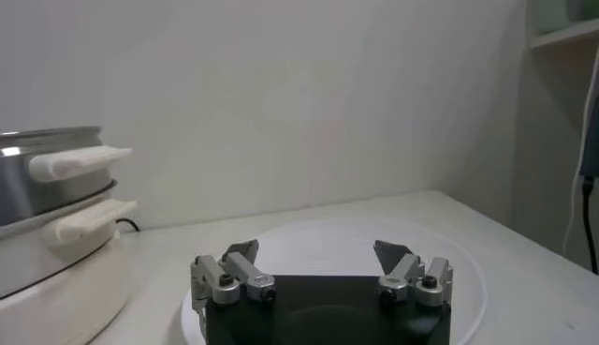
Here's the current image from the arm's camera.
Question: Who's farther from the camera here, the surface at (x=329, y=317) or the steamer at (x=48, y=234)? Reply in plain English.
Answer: Looks like the steamer at (x=48, y=234).

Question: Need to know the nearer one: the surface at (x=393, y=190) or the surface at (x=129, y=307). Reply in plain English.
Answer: The surface at (x=129, y=307) is the nearer one.

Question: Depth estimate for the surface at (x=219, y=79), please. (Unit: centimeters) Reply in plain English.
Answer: About 62.5 cm from the camera.

